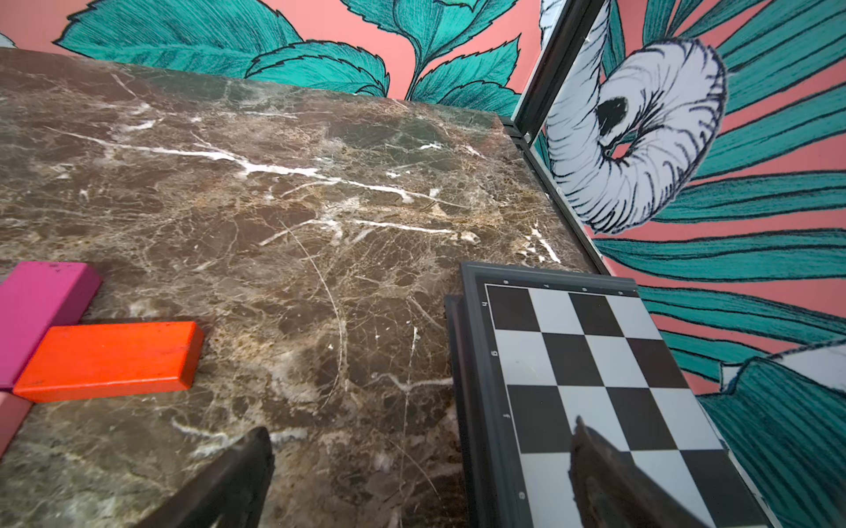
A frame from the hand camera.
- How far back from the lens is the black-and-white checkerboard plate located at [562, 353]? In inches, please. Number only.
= 6.4
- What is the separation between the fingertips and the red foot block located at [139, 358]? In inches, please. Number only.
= 5.5
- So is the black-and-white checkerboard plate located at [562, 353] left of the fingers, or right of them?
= right
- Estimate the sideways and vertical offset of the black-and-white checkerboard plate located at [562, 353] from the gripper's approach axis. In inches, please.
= 3.1 right, then 0.9 down
